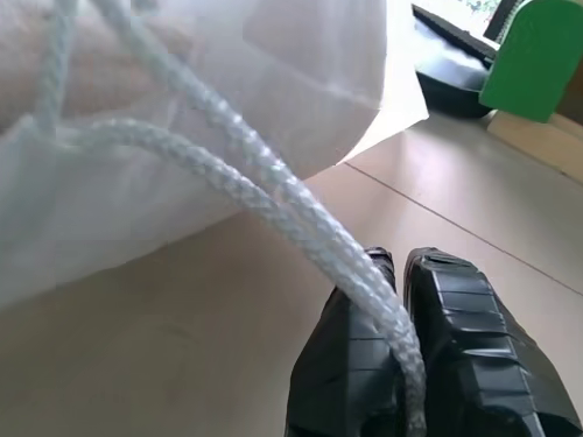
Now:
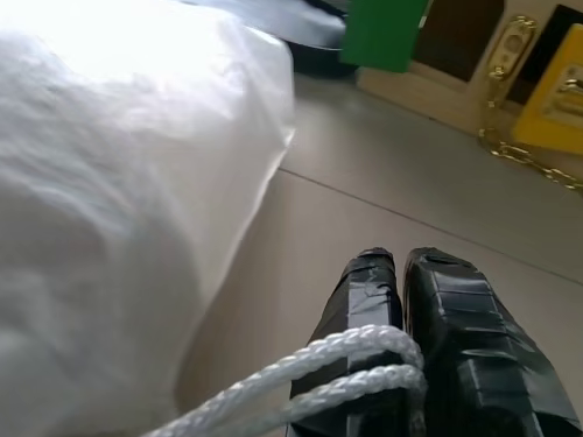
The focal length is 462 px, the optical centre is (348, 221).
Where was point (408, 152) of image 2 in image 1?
[541, 204]
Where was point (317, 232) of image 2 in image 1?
hidden
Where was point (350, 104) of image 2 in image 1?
[481, 147]
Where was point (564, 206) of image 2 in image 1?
out of view
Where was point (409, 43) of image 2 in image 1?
[557, 94]
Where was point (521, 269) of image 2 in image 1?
out of view
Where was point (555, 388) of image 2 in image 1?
on the gripper
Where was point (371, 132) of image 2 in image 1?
[502, 178]
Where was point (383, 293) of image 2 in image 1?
on the gripper
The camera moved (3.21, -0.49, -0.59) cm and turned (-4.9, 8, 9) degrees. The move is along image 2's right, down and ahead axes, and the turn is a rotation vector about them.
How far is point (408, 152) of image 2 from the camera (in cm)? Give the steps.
In image 1: (541, 204)
Lens distortion: small
Without the rotation = (541, 204) rotated by (4.9, -8, -9) degrees = (463, 142)
Disparity in x = 463 - 408 = 55 px
Pixels from centre = 463 - 348 = 115 px
Depth = (focal length * move right - pixels from centre * move ahead) / disparity = (462 * 3.21 - 115 * (-0.59)) / 55 = (1483.02 - (-67.85)) / 55 = 1550.87 / 55 = 28.2 cm
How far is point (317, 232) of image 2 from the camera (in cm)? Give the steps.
In image 1: hidden, so can't triangulate
Depth by eye: about 20.1 cm
